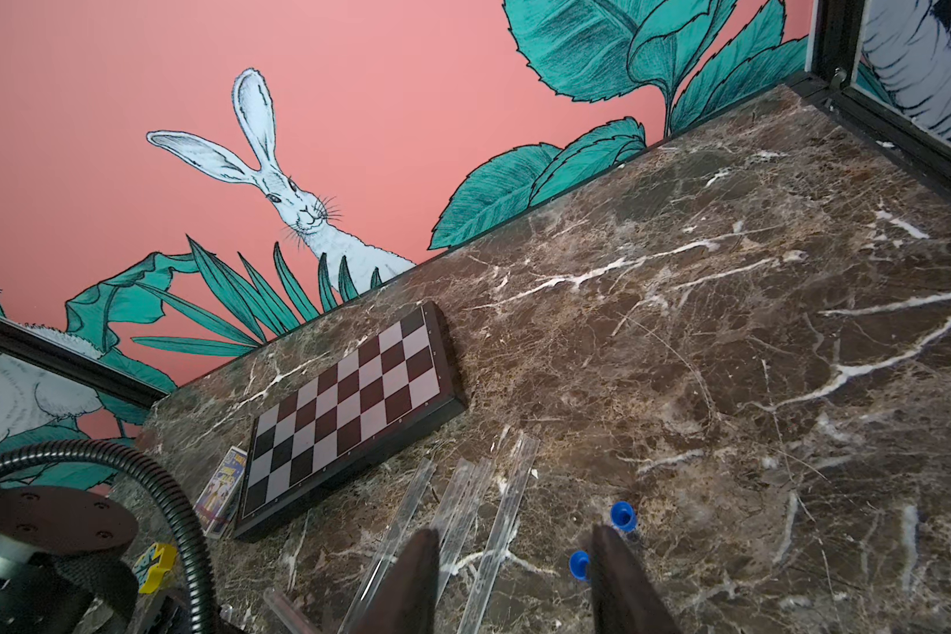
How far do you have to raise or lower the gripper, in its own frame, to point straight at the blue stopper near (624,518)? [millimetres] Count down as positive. 150
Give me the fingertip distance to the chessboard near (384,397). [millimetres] 349
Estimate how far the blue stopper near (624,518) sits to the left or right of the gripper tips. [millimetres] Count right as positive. 80
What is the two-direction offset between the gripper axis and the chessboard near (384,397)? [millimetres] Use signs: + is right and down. (-136, 169)
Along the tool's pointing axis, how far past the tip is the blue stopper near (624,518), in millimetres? 124
